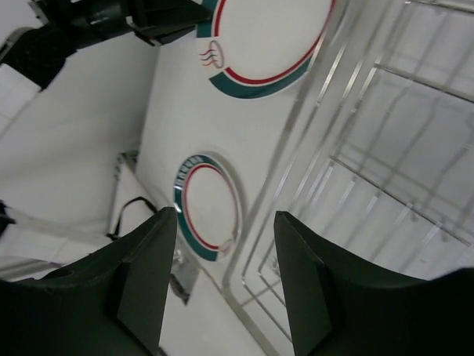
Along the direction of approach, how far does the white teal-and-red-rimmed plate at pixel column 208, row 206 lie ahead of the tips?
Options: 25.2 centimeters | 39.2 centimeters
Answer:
25.2 centimeters
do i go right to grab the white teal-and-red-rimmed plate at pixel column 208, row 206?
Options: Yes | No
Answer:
No
